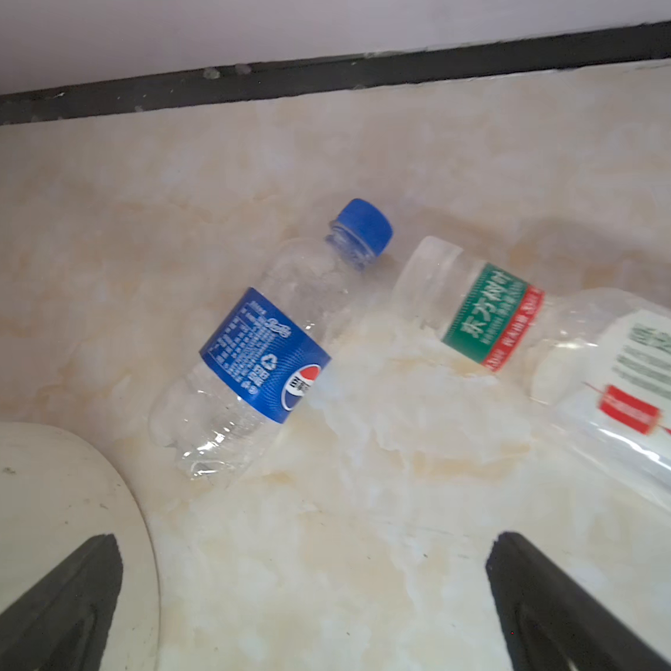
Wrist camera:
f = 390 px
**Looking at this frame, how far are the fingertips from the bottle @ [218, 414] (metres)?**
The fingertips are 0.106 metres from the bottle @ [218, 414].

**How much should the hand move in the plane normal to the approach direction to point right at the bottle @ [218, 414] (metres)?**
The sideways and vertical offset from the gripper's axis to the bottle @ [218, 414] is 0.038 metres left and 0.030 metres down.

